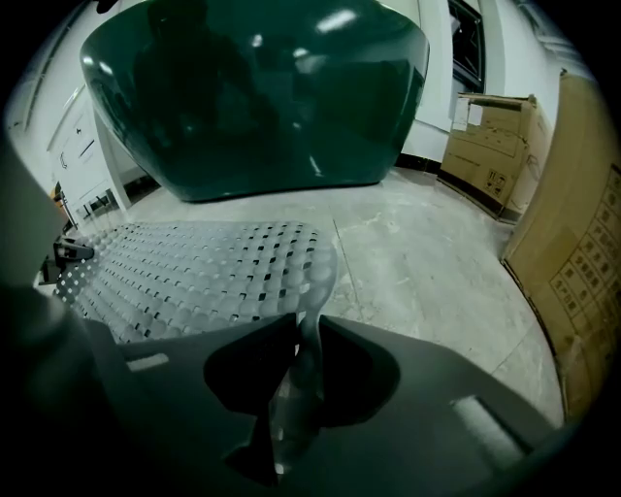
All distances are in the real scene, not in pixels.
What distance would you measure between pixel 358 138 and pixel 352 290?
0.36 metres

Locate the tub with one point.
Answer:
(263, 88)

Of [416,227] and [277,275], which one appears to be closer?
[277,275]

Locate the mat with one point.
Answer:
(195, 267)

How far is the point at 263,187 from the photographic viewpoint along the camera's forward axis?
0.38 m

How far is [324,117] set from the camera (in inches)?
10.18

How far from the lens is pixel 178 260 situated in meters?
0.20

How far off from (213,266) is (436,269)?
1.091 ft

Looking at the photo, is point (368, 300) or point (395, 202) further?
point (395, 202)

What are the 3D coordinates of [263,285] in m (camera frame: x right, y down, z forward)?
(-0.050, 0.046, 0.156)

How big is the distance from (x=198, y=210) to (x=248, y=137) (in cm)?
24.1

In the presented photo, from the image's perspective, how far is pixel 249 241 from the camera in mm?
207

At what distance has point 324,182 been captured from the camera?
1.311 ft

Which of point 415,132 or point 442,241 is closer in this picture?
point 442,241

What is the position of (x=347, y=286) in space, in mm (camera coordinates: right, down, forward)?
(51, 54, 181)

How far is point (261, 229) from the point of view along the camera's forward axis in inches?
9.07

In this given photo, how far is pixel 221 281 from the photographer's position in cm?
15.8

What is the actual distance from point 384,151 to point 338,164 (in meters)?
0.15

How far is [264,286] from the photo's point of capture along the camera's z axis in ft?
0.51
